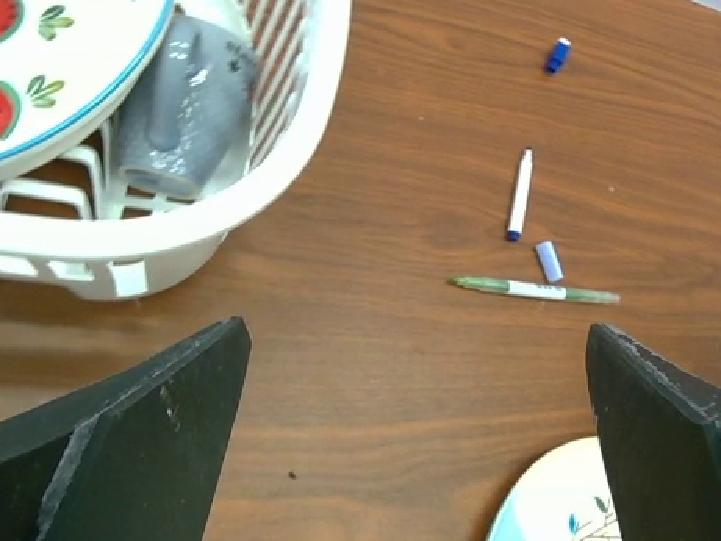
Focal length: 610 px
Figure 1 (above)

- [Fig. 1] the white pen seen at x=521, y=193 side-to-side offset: right by 7 cm
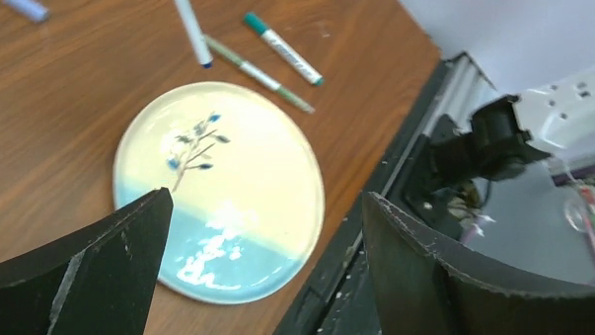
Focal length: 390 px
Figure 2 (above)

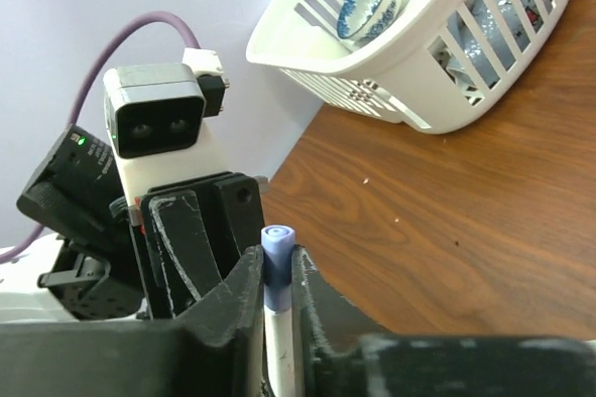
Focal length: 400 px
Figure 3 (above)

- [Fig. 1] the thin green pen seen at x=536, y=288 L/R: right
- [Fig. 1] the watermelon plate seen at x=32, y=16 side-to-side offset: left by 20 cm
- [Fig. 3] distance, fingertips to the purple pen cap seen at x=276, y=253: 1 cm
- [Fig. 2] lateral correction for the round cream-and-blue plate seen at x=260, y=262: left
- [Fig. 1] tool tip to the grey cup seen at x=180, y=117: 23 cm
